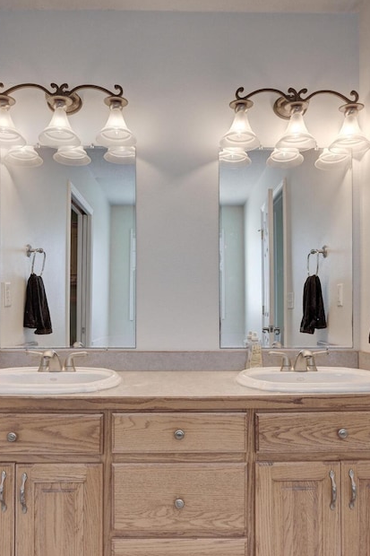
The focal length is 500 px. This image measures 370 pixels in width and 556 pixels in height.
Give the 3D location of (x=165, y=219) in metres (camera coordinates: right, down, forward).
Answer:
(-0.09, -0.26, 2.27)

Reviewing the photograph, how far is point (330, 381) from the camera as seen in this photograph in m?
1.75

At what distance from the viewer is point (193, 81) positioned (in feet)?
7.54

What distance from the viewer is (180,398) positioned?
5.33 ft

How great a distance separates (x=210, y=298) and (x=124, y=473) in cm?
90

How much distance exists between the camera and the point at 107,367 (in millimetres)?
2184

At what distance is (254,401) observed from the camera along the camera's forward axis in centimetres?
163

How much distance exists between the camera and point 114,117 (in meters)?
2.17

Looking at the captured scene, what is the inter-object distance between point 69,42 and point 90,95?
0.26 m

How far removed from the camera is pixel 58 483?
161 cm

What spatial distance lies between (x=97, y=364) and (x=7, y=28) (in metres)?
1.55

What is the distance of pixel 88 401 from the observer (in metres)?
1.62

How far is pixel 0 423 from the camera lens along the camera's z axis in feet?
5.31

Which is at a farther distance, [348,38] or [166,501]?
[348,38]

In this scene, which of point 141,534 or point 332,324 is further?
point 332,324

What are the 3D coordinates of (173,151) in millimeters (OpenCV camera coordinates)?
(-52, -568, 2282)

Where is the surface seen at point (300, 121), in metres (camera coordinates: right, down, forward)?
(0.50, -0.67, 2.18)

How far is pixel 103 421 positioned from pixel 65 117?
1301 millimetres

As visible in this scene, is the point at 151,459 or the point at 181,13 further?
the point at 181,13

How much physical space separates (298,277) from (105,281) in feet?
2.83

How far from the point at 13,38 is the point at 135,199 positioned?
90 cm
